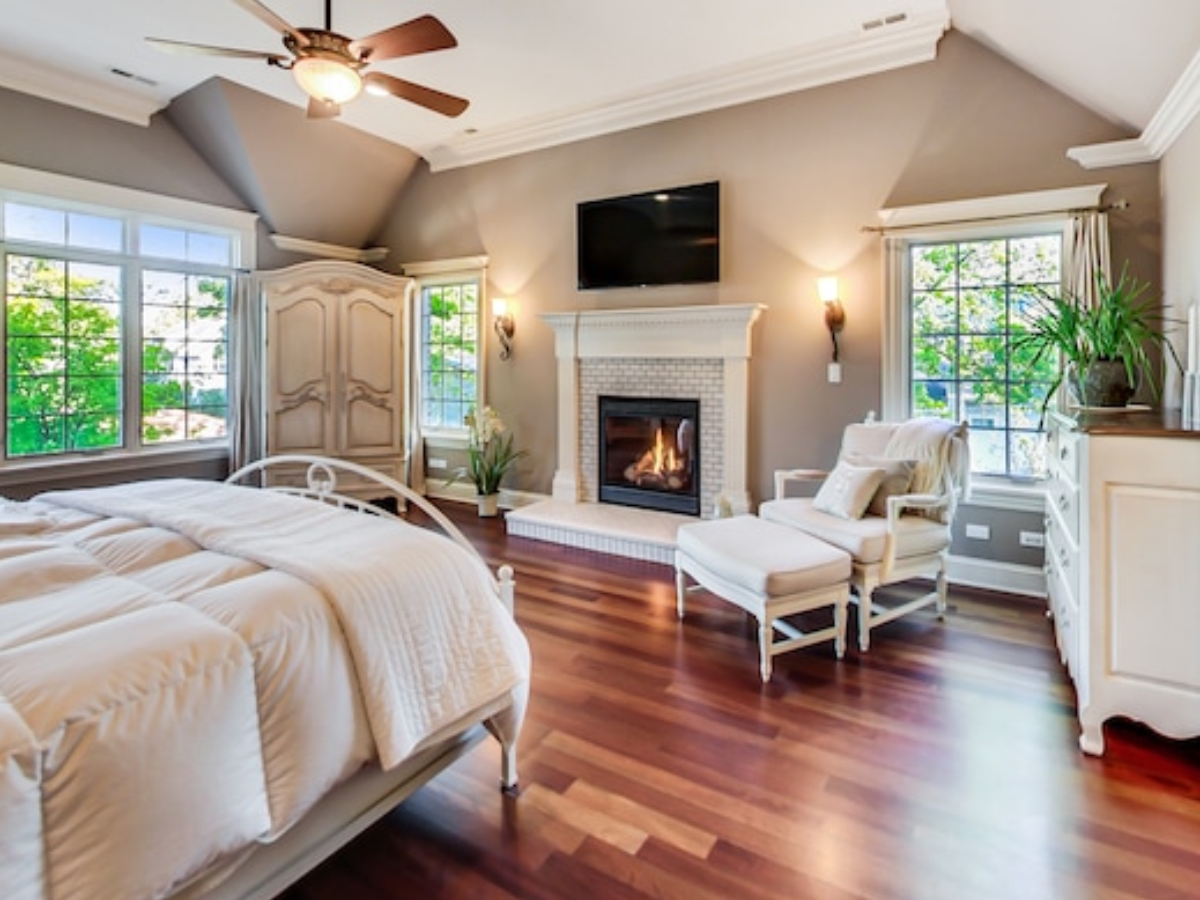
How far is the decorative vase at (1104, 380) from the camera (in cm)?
277.1
